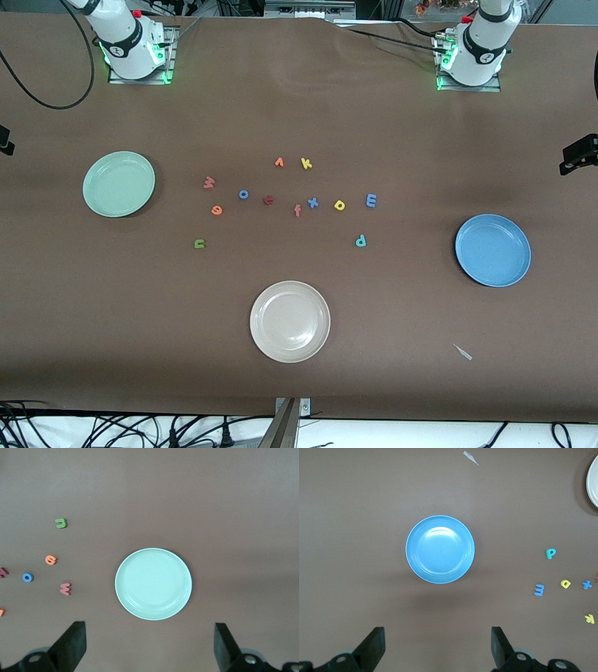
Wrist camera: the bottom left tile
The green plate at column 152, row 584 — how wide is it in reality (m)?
0.199
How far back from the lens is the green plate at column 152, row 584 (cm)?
58.4
